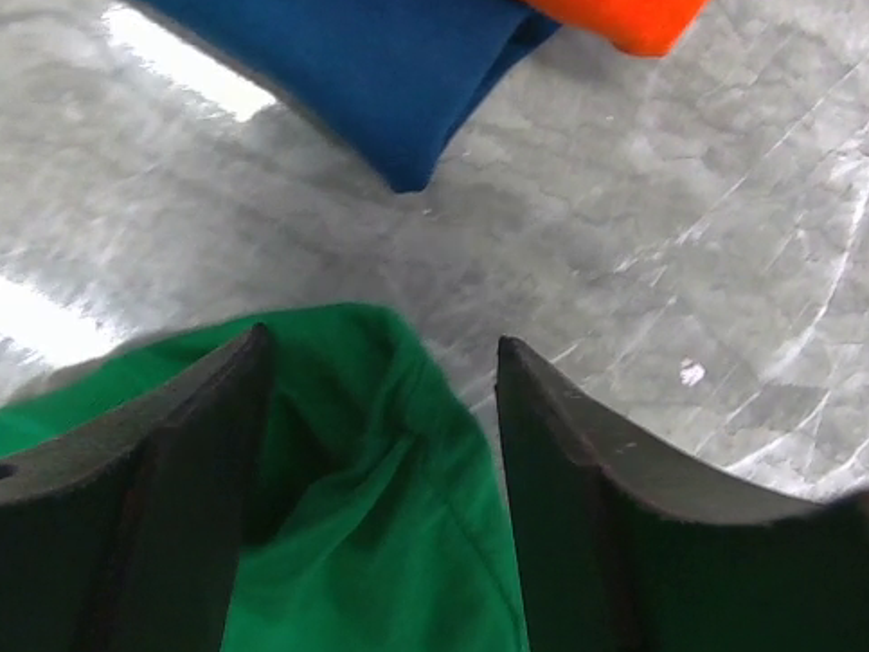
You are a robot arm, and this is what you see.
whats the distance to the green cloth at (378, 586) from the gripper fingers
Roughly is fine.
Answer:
5 cm.
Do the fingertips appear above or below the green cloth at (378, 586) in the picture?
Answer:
Above.
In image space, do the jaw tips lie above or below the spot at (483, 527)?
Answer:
Above.
